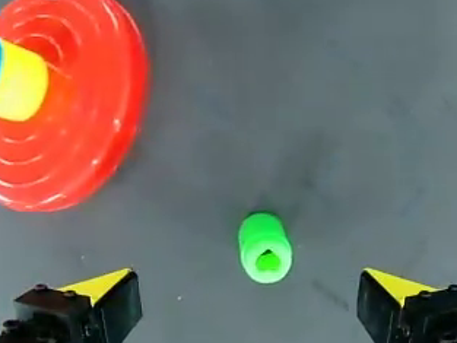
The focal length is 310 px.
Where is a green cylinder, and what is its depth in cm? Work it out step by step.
Pixel: (266, 247)
Edge pixels: (240, 252), (289, 243)
Size in pixels = √((289 - 240)² + (252 - 243)²) = 50 px
Physical size ≈ 2.4 cm
Distance from the camera = focal length · physical size / size in pixels = 310 · 2.4 / 50 = 14.9 cm
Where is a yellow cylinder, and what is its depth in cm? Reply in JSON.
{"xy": [21, 79], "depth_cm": 13.6}
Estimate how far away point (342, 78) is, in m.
0.198
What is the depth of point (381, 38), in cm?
19.9
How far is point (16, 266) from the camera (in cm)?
18.5
